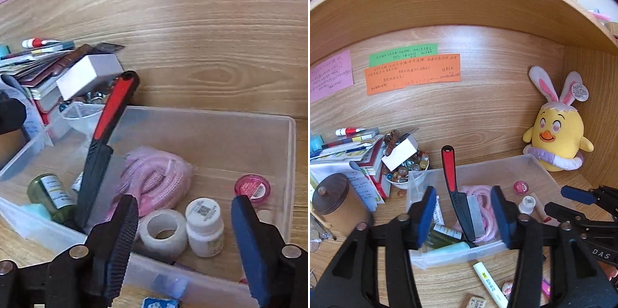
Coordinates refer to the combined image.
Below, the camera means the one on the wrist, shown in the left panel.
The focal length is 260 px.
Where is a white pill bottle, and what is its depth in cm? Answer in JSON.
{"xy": [205, 226], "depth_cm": 17.6}
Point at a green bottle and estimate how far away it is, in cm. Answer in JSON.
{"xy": [51, 196], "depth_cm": 21.8}
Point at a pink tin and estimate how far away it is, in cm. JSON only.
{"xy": [253, 186], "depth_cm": 24.2}
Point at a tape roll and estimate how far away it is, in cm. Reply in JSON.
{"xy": [162, 232], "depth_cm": 21.3}
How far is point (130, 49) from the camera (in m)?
0.364
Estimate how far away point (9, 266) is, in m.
0.064
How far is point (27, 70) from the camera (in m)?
0.311
